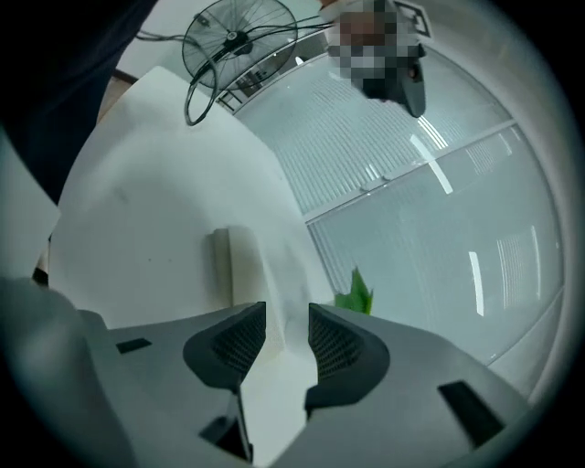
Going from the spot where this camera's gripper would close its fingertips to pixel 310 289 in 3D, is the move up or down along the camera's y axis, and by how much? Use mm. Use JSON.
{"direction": "down", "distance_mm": 110}

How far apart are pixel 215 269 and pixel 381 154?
2.238 ft

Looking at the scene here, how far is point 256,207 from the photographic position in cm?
31.1

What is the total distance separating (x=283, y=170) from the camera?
0.650 m

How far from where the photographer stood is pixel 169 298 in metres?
0.102

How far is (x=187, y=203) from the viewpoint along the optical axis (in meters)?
0.162

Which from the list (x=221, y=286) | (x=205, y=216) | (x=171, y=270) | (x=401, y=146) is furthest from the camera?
(x=401, y=146)

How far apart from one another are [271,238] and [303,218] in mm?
288

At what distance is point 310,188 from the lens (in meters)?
0.598

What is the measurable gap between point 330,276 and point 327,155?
0.532 metres

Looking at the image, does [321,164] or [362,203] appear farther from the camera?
[321,164]

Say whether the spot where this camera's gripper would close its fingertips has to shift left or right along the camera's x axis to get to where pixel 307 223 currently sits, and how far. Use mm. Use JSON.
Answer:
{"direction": "right", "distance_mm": 71}

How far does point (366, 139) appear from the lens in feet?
1.652

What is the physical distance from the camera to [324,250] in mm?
557

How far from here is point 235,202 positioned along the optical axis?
0.828ft

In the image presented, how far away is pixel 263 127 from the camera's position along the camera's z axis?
30.03 inches

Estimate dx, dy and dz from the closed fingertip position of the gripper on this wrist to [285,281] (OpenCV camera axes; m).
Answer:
(-0.008, 0.054, 0.190)

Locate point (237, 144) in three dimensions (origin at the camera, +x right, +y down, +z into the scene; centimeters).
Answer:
(-15.9, -25.5, 34.4)

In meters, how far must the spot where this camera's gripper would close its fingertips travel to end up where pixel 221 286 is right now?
0.096

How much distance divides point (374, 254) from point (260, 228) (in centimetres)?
43.4

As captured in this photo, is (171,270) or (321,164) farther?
(321,164)

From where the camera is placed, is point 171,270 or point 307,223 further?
point 307,223

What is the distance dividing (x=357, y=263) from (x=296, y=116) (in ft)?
2.776

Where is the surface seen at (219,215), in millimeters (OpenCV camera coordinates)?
(-117, -29, 207)

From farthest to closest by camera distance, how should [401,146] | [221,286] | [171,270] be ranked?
[401,146], [221,286], [171,270]

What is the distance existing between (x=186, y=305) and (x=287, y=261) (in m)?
0.243

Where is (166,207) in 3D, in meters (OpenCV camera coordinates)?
(-0.152, -0.030, 0.132)
